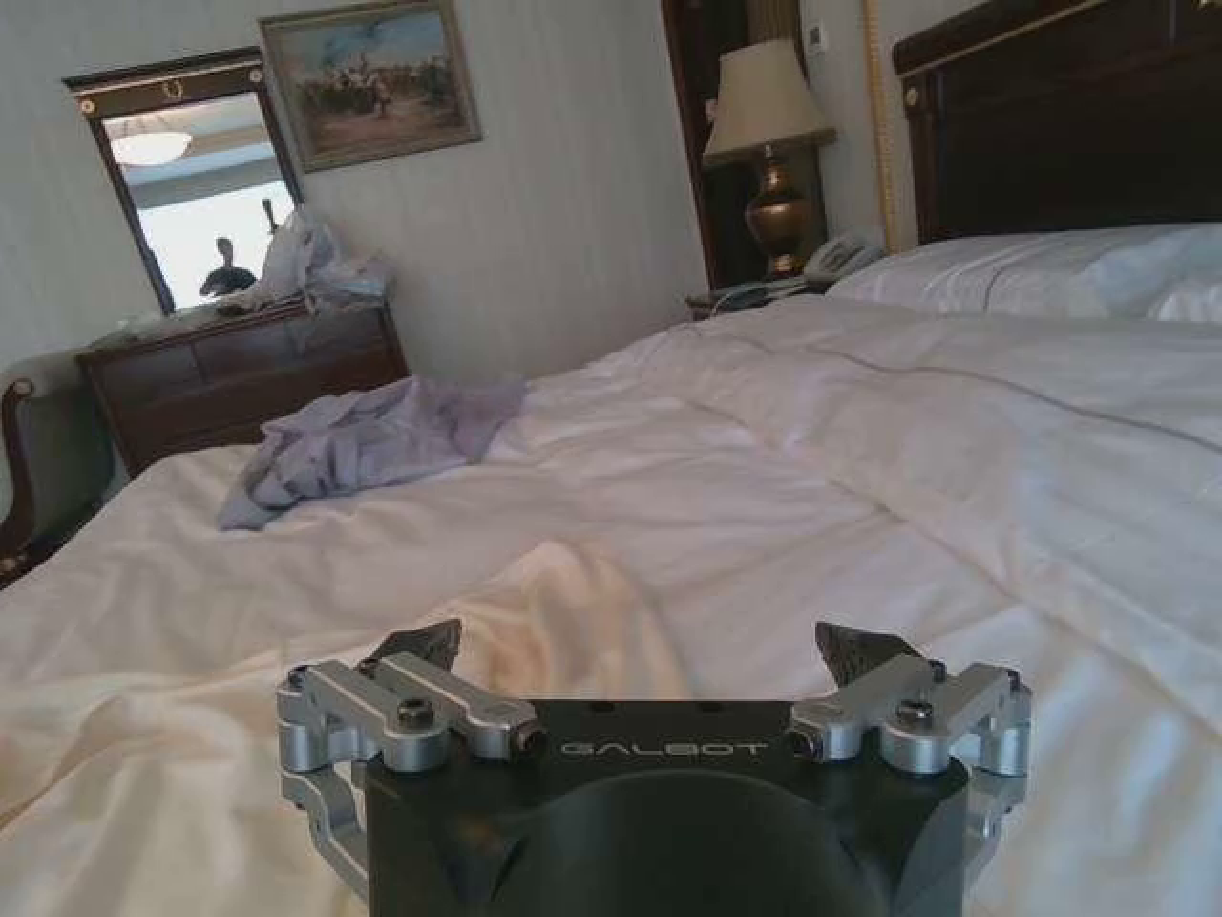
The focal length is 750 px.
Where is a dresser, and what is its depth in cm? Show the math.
Pixel: (188, 383)
Edge pixels: (103, 413), (392, 325)
Apparent size = sqrt((392 - 103)^2 + (413 - 325)^2) = 302 px
True size: about 113.4 cm
Distance from the camera = focal length * true size / apparent size = 750 * 113.4 / 302 = 281.6 cm
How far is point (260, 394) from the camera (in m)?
2.966
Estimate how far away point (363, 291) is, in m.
2.955
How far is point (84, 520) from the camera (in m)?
3.110
